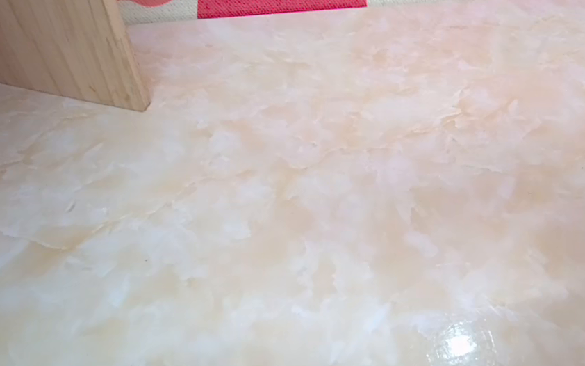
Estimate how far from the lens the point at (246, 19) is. 51.7 centimeters
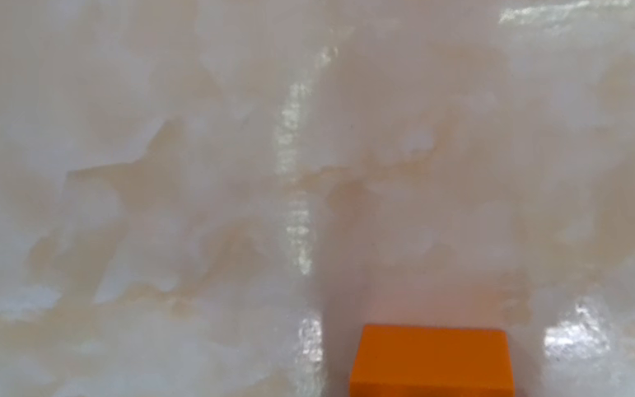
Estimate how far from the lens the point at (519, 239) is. 11.2 centimeters
